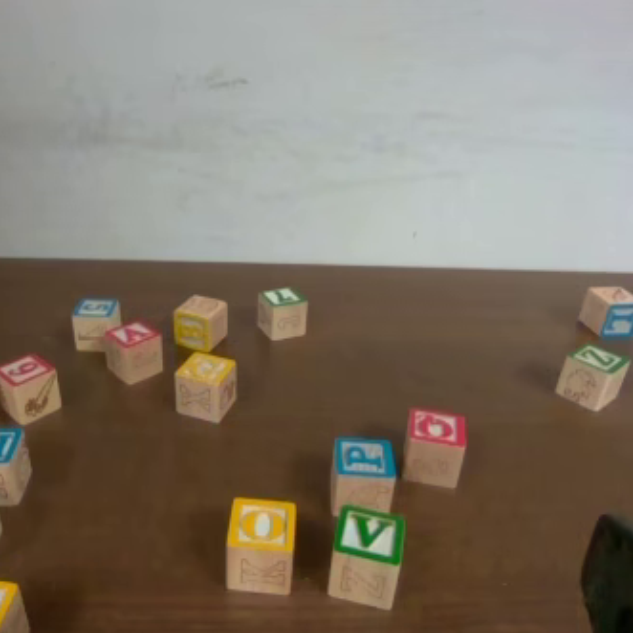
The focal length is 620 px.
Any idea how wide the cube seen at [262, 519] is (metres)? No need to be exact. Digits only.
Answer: 0.03
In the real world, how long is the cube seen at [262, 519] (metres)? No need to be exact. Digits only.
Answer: 0.04
